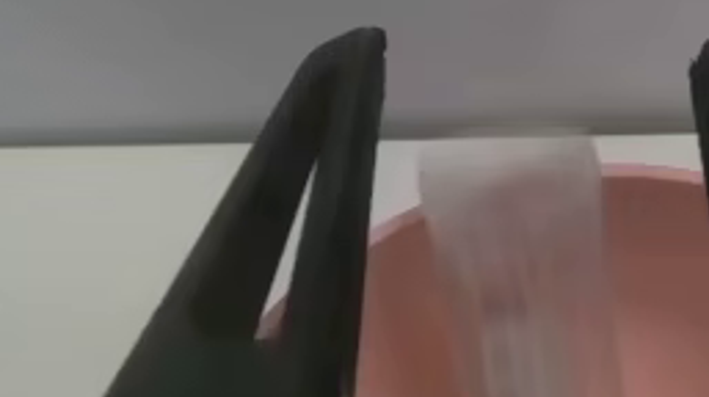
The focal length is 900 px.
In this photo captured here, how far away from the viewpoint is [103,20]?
24.4 centimetres

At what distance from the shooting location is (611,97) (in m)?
0.249

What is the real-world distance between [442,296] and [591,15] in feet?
0.292

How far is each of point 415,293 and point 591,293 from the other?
3.6 centimetres

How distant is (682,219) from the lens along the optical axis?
6.61 inches

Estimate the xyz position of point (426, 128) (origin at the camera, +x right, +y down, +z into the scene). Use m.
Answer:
(0.022, -0.021, 0.269)

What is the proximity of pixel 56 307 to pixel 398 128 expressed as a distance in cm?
10.7

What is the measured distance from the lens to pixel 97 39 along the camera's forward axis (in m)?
0.252

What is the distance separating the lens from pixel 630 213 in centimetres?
17.1

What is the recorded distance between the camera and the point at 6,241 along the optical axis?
275mm

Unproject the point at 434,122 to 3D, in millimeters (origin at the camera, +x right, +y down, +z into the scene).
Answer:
(25, -23, 267)

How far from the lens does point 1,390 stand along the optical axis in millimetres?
250

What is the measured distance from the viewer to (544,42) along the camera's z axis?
0.764 feet

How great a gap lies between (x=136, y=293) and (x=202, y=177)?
1.53 inches

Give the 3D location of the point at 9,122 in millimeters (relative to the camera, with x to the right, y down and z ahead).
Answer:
(-105, -24, 291)

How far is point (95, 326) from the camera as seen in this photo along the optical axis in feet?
0.835
